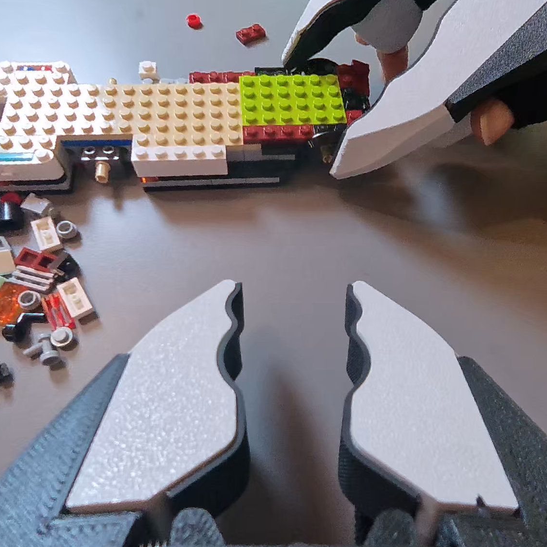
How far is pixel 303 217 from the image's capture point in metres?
0.188

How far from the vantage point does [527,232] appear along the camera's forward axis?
185mm

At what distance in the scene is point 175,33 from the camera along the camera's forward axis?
0.828 feet

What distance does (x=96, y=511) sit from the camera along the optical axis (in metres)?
0.060

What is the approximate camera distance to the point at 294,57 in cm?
20.2

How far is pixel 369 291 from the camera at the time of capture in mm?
118

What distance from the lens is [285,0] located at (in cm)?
27.2

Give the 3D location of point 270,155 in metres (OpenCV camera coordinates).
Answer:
(0.000, -0.053, 0.187)

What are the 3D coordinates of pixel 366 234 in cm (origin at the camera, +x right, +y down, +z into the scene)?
(4.5, -1.7, 18.4)

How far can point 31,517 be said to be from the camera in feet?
0.193

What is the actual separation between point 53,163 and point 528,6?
0.187 meters

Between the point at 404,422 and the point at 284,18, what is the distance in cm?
26.8

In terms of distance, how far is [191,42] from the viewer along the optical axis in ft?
0.818

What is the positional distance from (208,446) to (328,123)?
6.12 inches

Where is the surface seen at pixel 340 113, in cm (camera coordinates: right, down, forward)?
(3.2, -7.2, 18.6)

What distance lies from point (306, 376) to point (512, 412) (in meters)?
0.085
